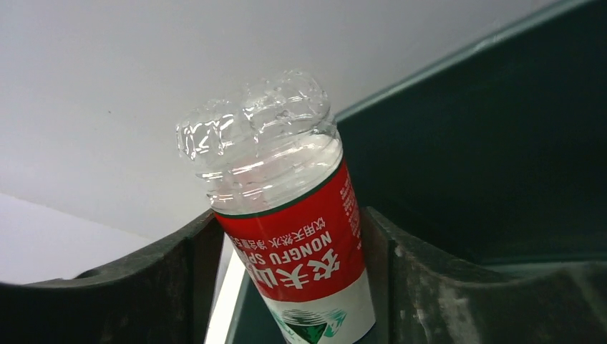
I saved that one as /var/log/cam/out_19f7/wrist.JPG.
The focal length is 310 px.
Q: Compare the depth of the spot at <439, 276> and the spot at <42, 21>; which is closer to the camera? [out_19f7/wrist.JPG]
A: spot at <439, 276>
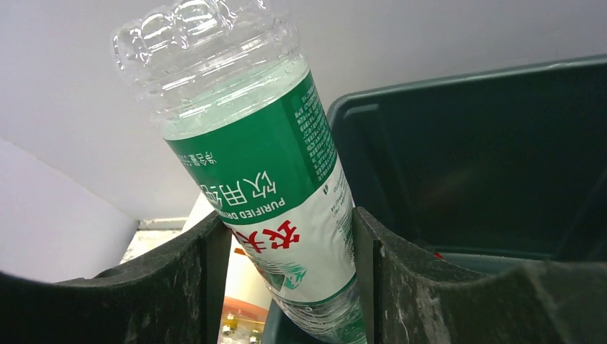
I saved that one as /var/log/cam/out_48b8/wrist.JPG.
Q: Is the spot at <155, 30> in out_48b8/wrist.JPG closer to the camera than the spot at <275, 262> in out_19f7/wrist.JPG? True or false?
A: True.
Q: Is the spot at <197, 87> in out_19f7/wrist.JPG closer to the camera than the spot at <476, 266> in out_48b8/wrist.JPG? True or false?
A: True.
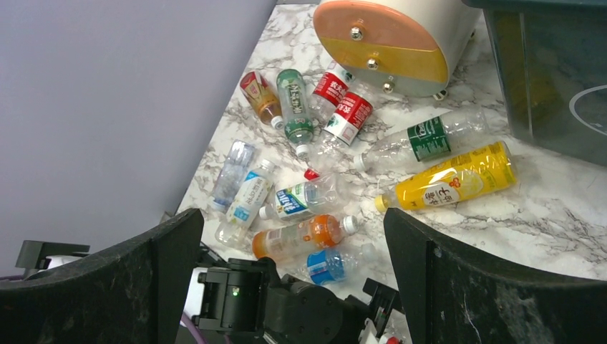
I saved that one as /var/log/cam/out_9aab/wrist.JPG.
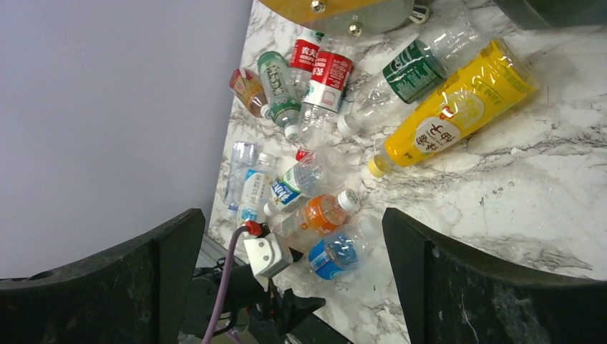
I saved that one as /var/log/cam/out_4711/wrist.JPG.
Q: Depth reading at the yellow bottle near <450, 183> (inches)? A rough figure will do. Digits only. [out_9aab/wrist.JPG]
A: 18
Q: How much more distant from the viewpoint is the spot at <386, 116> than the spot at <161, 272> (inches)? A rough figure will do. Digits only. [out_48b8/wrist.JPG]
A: 10
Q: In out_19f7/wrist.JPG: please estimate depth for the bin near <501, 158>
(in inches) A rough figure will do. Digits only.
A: 10
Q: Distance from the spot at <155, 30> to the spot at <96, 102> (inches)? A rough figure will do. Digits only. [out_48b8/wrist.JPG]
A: 20
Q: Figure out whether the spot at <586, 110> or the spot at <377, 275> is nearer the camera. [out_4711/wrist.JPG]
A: spot at <586, 110>
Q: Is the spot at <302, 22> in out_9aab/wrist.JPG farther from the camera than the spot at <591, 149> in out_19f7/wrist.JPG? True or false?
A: True.
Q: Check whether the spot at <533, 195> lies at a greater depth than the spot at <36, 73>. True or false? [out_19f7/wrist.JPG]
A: False.
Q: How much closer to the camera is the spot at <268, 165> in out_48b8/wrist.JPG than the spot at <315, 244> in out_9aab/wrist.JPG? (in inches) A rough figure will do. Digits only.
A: 18
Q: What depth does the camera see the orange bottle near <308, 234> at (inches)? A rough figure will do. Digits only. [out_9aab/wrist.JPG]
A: 22
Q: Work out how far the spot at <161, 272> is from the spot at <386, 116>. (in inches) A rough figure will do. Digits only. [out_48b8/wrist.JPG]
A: 12
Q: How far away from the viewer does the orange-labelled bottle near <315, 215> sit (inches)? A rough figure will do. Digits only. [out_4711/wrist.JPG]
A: 19
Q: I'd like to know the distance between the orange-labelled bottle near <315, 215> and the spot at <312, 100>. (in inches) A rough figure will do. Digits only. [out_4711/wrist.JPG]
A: 8
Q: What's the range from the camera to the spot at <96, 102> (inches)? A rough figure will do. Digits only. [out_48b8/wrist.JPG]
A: 20
